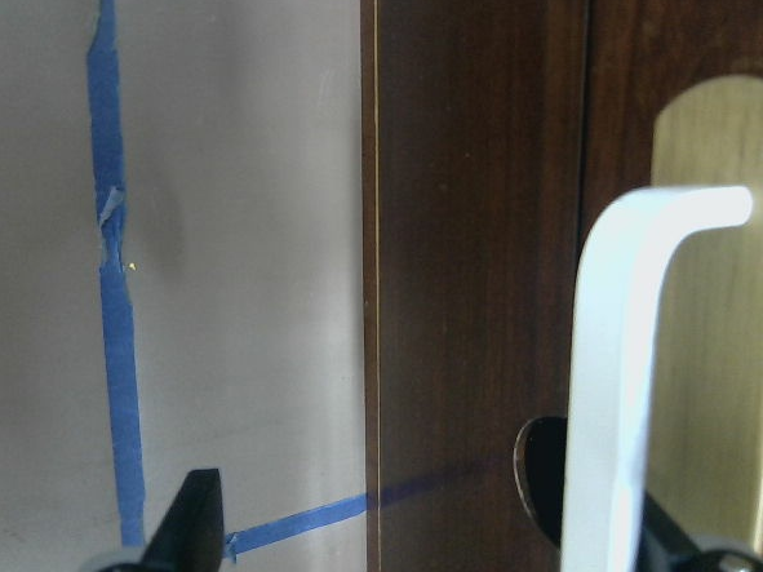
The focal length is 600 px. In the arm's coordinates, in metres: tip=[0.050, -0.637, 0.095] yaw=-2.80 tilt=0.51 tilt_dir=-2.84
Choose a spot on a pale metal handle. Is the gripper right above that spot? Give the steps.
Pale metal handle: pixel (621, 378)
Spot straight below the gripper: (267, 378)
Gap right in the image ≈ 0.009 m
Gap up in the image ≈ 0.043 m
Image right, in the arm's axes = (cos(yaw), sin(yaw)) = (cos(-2.80), sin(-2.80)) = (-0.942, -0.335)
Image up, in the arm's axes = (-sin(yaw), cos(yaw)) = (0.335, -0.942)
Move = gap right · image right + gap up · image up = 0.009 · (-0.942, -0.335) + 0.043 · (0.335, -0.942) = (0.006, -0.044) m
New position = tip + move = (0.050, -0.637) + (0.006, -0.044) = (0.056, -0.681) m
Length of the move = √(0.006² + (-0.044)²) = 0.044 m
Lined up (within 0.02 m)? 0.044 ≥ 0.02, so no
